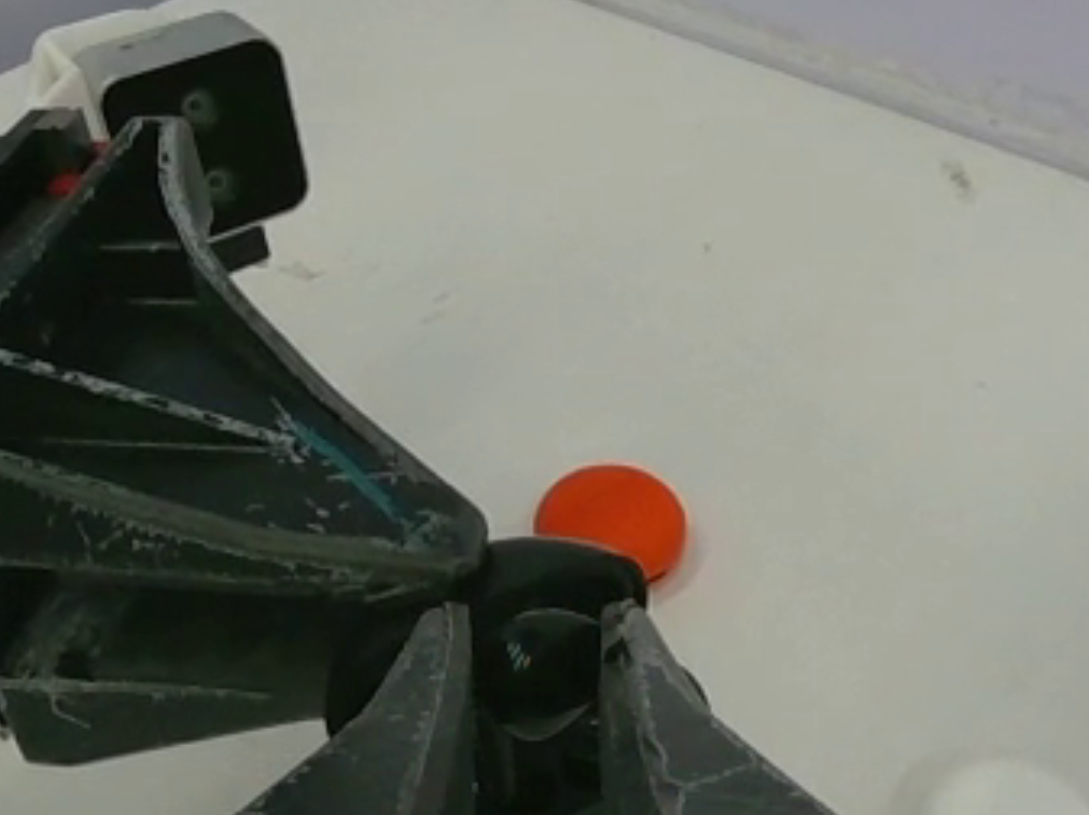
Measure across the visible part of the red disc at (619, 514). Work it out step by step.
Physical size ≈ 4.7 cm
Endpoints: (553, 486), (686, 543)
Size in pixels = √((686 − 553)² + (543 − 486)²) = 145 px
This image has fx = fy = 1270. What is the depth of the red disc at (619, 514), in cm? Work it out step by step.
Depth = focal length × physical size / size in pixels = 1270 × 4.7 / 145 = 41.2 cm
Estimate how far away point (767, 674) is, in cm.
37.9
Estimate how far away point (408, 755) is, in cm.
9.7
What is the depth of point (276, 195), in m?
0.286
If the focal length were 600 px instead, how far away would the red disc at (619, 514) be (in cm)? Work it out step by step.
Depth = focal length × physical size / size in pixels = 600 × 4.7 / 145 = 19.4 cm
